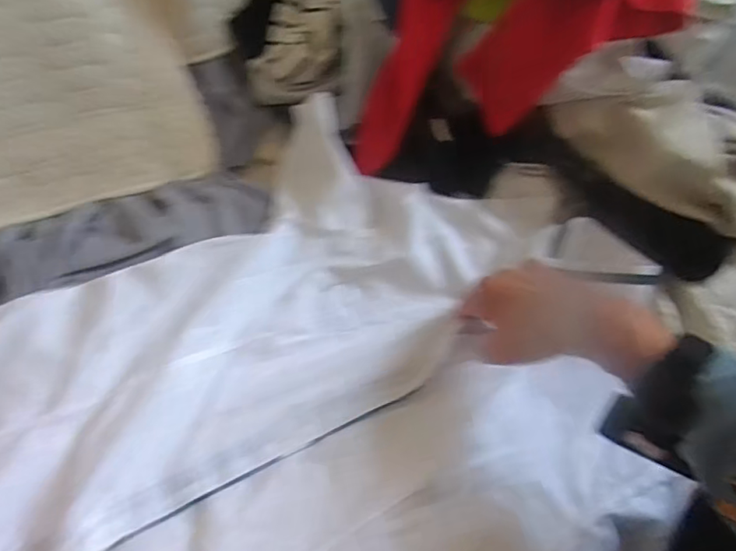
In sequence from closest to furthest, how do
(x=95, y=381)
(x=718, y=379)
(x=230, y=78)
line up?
1. (x=718, y=379)
2. (x=95, y=381)
3. (x=230, y=78)

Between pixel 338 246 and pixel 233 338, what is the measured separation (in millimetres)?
141

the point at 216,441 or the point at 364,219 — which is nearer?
the point at 216,441

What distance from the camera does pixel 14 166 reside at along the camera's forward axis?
59.7 centimetres

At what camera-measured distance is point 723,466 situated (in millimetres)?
332

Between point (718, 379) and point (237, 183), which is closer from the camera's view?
point (718, 379)

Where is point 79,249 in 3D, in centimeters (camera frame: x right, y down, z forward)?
(-28.4, -2.6, 52.9)

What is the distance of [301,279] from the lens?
536mm

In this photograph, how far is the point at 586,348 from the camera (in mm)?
395

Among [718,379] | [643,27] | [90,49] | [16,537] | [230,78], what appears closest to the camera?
[718,379]

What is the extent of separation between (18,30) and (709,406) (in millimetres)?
683

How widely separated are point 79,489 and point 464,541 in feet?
0.963

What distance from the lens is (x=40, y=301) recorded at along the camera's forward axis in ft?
1.556

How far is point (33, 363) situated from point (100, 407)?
6.8 cm

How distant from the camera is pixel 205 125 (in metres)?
0.622

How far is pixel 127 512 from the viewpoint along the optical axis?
1.355 ft

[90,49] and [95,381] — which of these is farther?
[90,49]

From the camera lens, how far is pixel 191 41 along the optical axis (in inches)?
24.11

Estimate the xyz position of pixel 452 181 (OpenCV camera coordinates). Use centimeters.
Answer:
(9.5, -10.8, 61.4)

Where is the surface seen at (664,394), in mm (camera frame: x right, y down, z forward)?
(192, 76, 358)

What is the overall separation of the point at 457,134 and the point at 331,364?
0.286 metres

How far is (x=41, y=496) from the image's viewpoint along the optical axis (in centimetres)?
40.7

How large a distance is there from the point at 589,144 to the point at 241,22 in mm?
429
